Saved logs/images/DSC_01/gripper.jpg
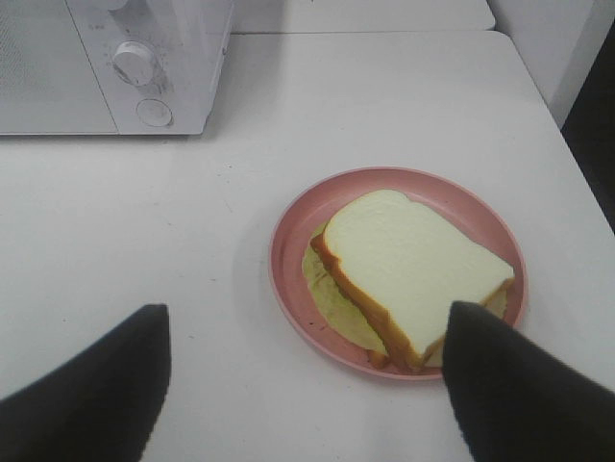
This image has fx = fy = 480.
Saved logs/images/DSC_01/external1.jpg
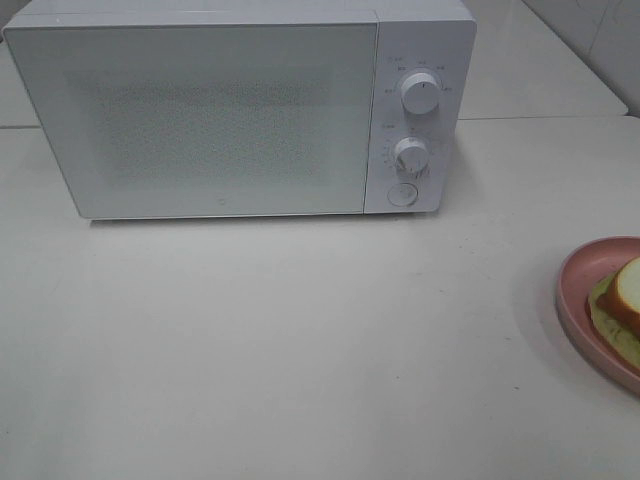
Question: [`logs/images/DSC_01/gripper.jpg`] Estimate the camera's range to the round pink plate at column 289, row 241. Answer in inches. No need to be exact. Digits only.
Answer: 17

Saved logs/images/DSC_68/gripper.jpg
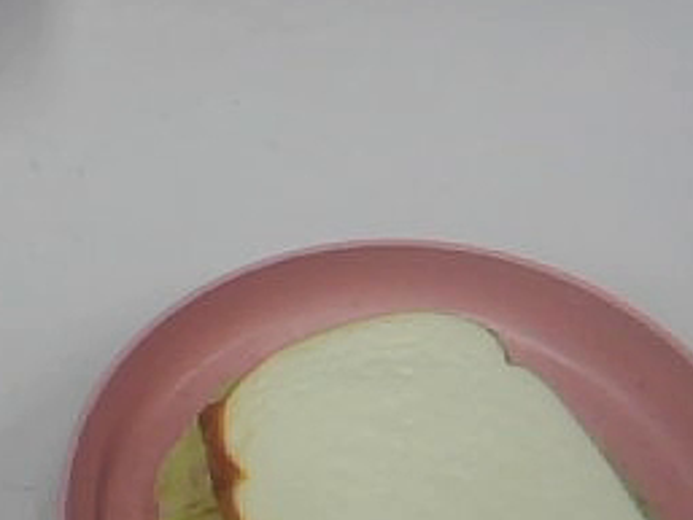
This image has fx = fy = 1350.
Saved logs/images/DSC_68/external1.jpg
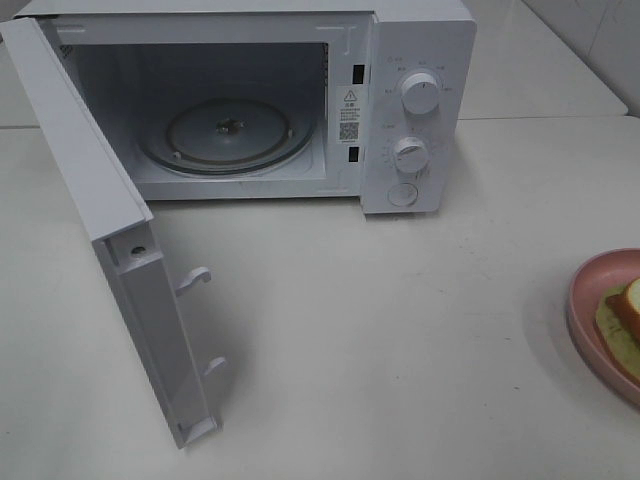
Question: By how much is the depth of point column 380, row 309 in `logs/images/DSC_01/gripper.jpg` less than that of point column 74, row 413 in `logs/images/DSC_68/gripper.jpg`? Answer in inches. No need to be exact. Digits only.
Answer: 4

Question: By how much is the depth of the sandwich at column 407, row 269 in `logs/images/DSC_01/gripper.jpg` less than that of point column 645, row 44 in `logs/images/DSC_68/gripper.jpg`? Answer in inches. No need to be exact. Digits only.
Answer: 9

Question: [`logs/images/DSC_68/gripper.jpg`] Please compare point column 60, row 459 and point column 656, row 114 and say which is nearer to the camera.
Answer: point column 60, row 459

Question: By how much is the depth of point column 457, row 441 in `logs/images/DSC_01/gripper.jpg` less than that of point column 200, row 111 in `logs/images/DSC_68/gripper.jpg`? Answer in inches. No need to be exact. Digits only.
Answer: 9

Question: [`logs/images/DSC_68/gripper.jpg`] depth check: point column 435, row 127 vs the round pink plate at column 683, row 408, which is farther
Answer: point column 435, row 127

